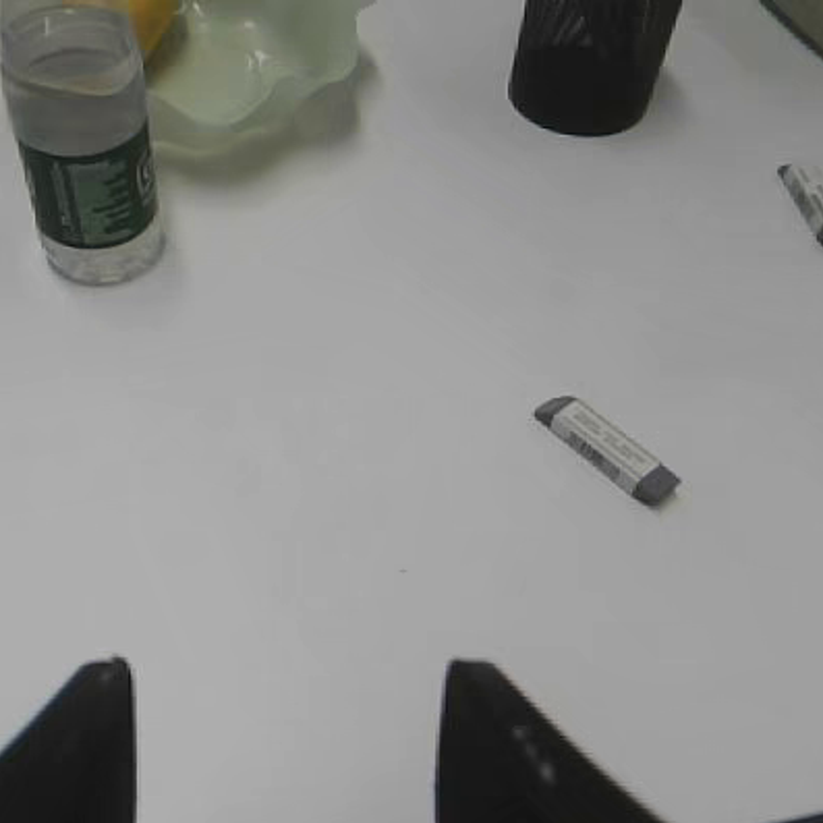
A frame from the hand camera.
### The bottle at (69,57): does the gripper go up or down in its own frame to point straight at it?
Up

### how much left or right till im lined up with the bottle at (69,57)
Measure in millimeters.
Left: 81 millimeters

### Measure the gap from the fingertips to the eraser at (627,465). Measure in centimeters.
33 centimeters

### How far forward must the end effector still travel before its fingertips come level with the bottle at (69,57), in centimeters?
34 centimeters

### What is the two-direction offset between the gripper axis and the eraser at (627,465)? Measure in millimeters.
Right: 145 millimeters; down: 78 millimeters

